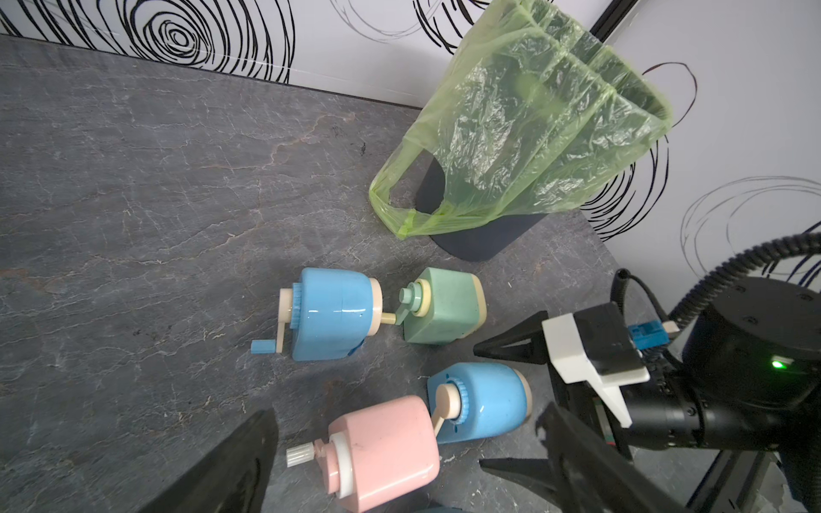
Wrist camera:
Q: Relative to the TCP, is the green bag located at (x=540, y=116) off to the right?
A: Yep
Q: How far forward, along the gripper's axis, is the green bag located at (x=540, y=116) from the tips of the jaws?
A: Roughly 7.8 inches
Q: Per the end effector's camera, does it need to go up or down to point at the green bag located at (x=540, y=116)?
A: Up
